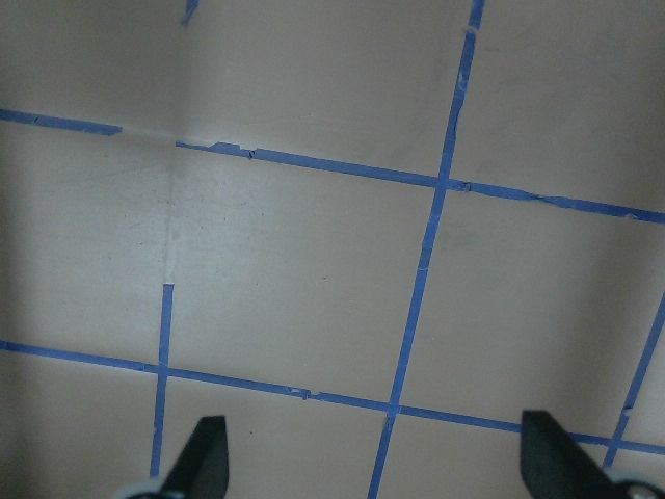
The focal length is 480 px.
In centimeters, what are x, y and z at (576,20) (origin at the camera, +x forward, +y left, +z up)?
(41.0, -20.6, 19.6)

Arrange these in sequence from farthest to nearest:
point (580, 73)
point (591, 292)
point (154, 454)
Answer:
point (154, 454), point (591, 292), point (580, 73)

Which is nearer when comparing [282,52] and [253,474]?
[282,52]

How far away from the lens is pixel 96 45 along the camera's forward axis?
1.418 feet

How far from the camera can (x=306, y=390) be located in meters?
0.51

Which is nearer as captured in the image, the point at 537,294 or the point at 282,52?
the point at 282,52

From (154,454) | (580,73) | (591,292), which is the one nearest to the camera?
(580,73)

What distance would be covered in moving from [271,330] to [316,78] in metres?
0.25

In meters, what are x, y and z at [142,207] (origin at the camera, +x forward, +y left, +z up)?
(0.468, 0.185, 0.041)

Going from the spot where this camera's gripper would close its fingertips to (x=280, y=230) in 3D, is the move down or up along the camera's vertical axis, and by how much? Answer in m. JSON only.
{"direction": "up", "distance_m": 0.076}

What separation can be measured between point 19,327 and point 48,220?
0.410ft

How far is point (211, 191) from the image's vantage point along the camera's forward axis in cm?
46.1

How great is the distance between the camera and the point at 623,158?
1.433 ft

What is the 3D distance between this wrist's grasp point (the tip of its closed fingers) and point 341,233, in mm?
314

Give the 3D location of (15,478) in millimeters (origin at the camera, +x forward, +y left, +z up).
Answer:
(554, 370, -265)

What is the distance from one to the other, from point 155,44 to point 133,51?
0.84 inches

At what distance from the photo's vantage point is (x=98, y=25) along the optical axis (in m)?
0.43

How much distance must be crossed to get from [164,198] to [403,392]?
31.0 centimetres

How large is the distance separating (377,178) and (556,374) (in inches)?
10.70

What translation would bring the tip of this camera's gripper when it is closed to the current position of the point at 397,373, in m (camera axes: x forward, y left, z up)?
(0.339, -0.053, -0.071)

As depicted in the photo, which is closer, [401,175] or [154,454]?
[401,175]

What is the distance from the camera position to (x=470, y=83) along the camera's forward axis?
42.7 centimetres

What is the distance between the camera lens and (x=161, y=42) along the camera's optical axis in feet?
1.41

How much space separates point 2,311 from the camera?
50.2 cm

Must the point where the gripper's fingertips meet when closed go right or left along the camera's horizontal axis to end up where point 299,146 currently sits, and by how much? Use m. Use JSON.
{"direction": "left", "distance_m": 0.044}

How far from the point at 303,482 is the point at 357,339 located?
18.4cm

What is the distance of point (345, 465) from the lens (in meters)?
0.53
